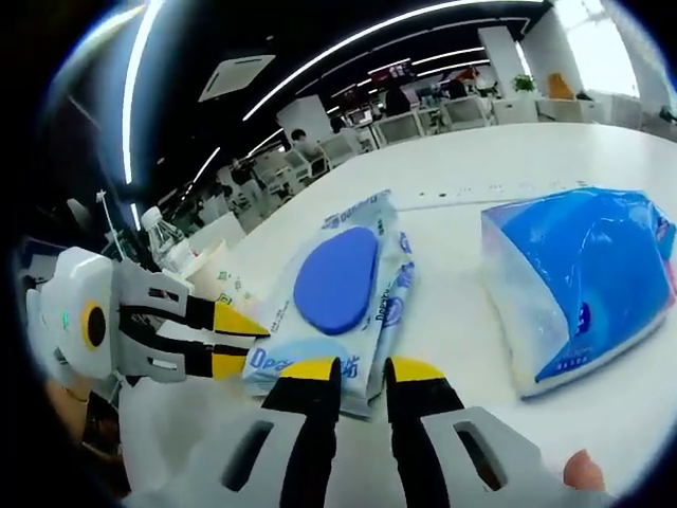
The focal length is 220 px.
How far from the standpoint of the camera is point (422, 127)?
2.018 metres

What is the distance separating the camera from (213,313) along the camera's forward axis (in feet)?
0.453

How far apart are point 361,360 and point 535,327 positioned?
3.86 inches

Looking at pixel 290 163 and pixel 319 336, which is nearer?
pixel 319 336

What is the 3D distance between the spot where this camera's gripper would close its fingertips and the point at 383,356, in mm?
7

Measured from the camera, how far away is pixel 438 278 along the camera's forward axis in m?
0.168

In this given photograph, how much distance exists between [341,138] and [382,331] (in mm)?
2880

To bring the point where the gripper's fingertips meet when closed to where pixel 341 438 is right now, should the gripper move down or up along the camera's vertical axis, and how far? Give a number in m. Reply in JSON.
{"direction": "down", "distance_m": 0.046}

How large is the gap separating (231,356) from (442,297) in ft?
0.543

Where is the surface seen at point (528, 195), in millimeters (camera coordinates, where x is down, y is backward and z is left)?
(-71, -197, -197)

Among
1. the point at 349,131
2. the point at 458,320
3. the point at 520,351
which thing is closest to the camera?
the point at 520,351

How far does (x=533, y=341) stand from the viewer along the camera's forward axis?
0.071 metres

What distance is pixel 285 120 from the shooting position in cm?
380.8

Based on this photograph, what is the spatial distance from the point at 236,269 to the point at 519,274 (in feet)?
0.803

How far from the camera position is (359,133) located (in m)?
2.575

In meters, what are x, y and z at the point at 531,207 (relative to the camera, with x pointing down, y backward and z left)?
(-0.026, -0.089, -0.091)

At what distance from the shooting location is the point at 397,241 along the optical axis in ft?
0.664

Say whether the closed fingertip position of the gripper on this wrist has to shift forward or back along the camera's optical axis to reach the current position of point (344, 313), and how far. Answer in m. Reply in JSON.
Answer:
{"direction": "forward", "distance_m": 0.035}

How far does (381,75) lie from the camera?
7.799ft

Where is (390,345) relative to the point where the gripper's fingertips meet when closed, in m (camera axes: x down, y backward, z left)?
(0.002, -0.008, -0.010)

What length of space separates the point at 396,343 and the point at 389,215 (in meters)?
0.134

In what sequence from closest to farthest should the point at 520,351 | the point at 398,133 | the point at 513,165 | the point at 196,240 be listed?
the point at 520,351 < the point at 513,165 < the point at 196,240 < the point at 398,133

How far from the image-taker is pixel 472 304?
135 mm

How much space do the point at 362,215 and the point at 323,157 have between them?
304.0cm

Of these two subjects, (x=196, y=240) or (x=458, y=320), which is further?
(x=196, y=240)

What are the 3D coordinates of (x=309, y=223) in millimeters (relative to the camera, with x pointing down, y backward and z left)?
(-63, -415, 91)

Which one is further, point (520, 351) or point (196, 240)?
point (196, 240)
